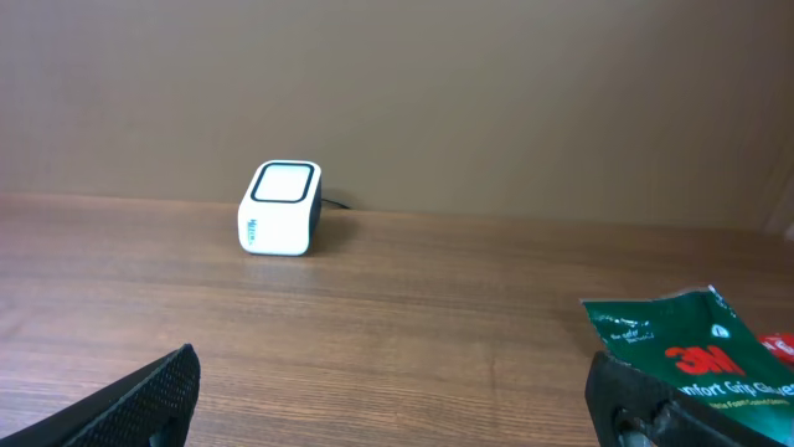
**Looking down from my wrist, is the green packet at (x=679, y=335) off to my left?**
no

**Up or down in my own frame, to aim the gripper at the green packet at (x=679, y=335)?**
down

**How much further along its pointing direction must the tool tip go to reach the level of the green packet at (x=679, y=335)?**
217 mm

